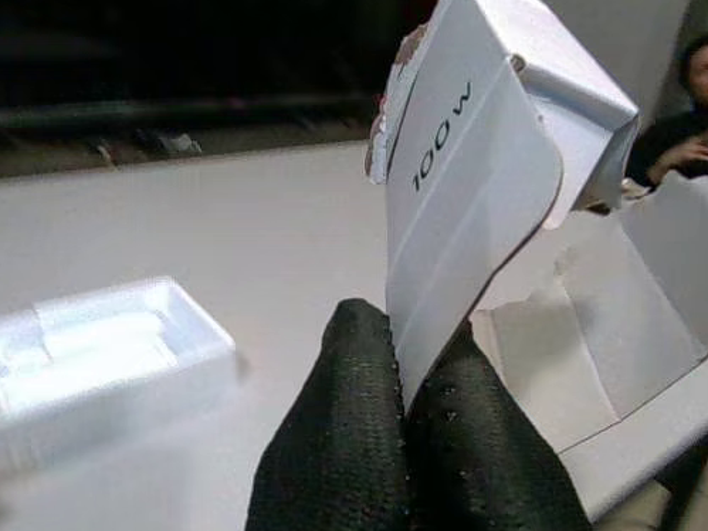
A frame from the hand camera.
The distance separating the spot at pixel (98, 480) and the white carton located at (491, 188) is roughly 267 millimeters.
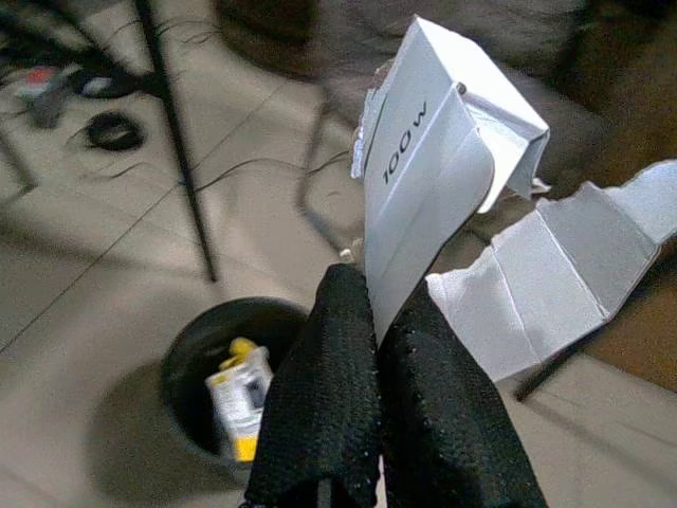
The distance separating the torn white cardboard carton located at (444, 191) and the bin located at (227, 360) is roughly 691 millimeters.
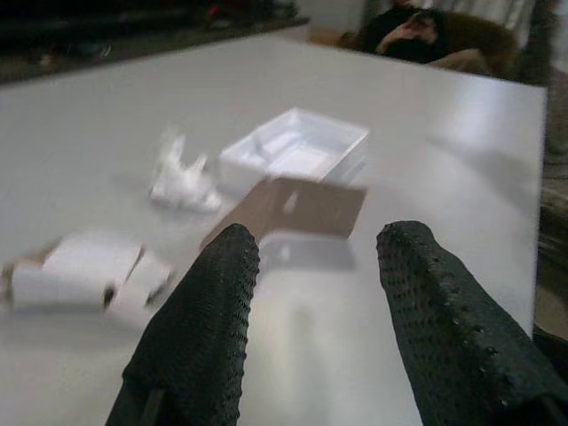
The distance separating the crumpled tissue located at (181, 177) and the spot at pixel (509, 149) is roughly 393 millimeters.
